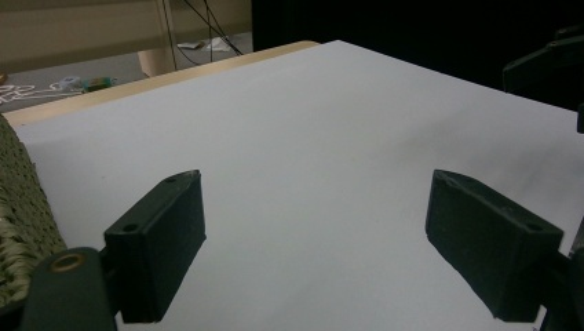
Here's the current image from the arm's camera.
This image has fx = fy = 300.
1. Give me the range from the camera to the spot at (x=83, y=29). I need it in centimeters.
Around 124.0 centimeters.
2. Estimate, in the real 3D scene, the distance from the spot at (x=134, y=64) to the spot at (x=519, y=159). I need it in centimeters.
Around 219.9 centimeters.
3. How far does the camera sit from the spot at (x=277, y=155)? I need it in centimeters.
Around 33.5 centimeters.
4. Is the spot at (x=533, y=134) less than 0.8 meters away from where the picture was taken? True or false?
True.
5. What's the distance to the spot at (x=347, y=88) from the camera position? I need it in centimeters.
Around 47.9 centimeters.
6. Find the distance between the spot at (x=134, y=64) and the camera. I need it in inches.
Around 77.8 inches.
